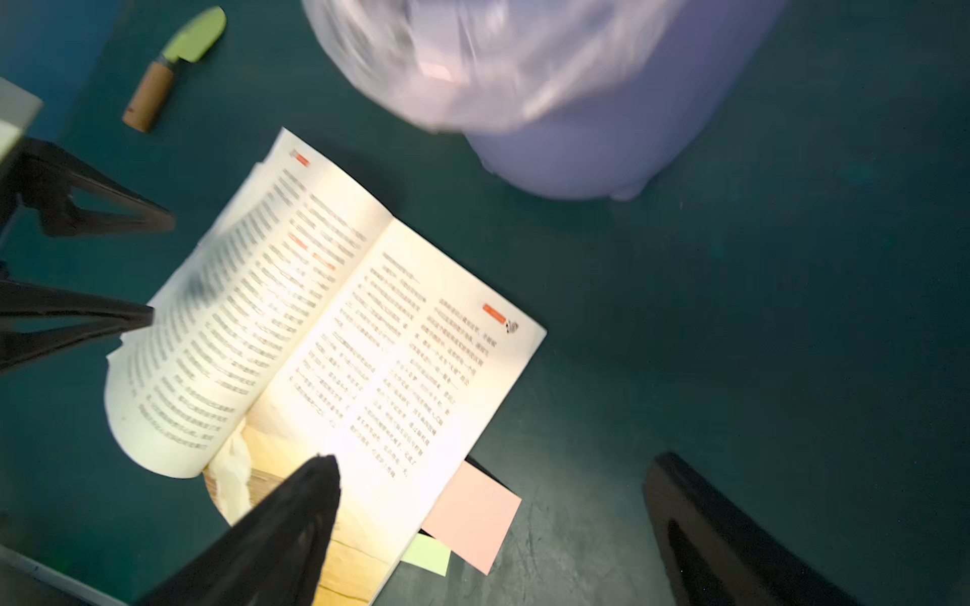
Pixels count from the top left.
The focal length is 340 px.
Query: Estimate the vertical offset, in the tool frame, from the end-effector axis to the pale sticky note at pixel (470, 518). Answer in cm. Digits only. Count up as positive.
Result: -16.1
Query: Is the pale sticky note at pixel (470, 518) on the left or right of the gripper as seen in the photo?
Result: left
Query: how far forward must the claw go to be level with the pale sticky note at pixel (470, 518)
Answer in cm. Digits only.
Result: 8.9
